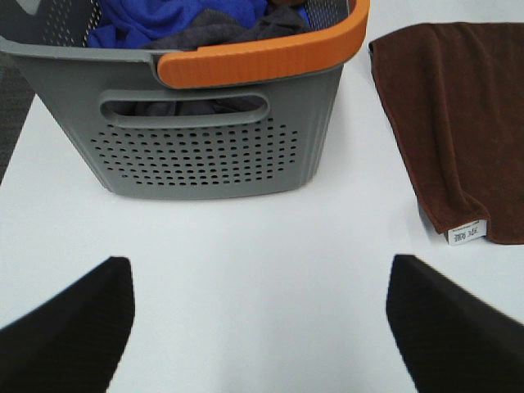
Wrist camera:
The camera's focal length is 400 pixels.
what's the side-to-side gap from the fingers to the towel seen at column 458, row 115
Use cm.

right 23.6 cm

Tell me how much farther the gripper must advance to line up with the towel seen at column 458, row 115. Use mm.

365 mm

